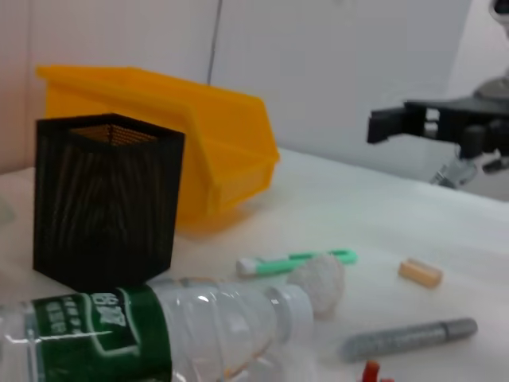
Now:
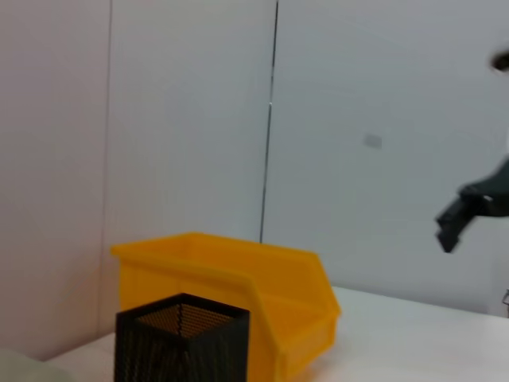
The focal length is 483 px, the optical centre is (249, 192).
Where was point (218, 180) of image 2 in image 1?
[163, 17]
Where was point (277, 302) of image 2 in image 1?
[217, 146]
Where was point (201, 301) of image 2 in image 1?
[134, 122]
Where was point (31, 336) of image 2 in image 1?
out of view
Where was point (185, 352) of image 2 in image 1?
[111, 161]
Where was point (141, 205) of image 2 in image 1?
[73, 29]
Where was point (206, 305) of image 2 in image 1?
[139, 127]
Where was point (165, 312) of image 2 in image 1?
[93, 130]
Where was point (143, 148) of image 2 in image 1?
out of view
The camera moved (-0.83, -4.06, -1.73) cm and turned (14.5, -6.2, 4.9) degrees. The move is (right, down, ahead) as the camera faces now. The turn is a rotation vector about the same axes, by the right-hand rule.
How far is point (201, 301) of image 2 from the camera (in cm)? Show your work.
Match in image 1: (134, 122)
Lens distortion: small
With the camera's turn undone = (134, 122) rotated by (-14.5, 6.2, -4.9) degrees = (188, 253)
Parallax in y = 253 - 301 = -48 px
Pixels from centre = 253 - 192 = 61 px
Depth = (focal length * move down - pixels from centre * move ahead) / parallax = (483 * (-4.06) - 61 * (-1.73)) / (-48) = (-1960.98 - (-105.53)) / (-48) = -1855.45 / (-48) = 38.7 cm
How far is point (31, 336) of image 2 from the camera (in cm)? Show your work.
Match in image 1: out of view, so can't triangulate
Estimated depth ≈ 50.4 cm
